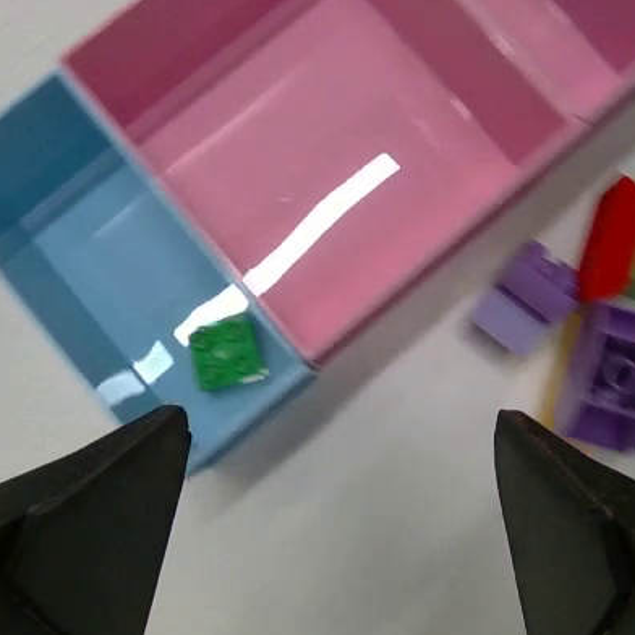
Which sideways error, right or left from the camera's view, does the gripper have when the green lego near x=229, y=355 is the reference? right
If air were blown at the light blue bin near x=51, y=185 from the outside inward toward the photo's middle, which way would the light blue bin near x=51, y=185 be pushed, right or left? right
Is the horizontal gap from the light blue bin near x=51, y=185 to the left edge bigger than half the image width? no
